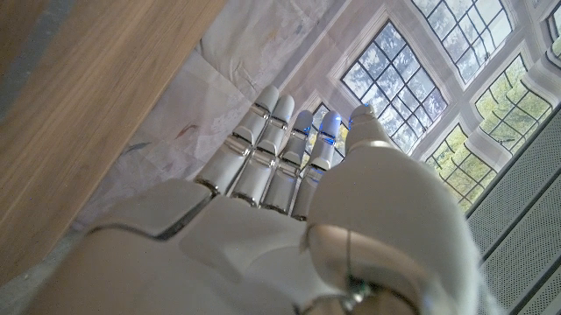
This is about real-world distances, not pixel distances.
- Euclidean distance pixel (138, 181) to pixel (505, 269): 1743 millimeters
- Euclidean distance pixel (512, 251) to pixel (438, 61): 1250 millimeters
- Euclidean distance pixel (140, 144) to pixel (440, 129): 762 millimeters
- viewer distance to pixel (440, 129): 531 millimeters
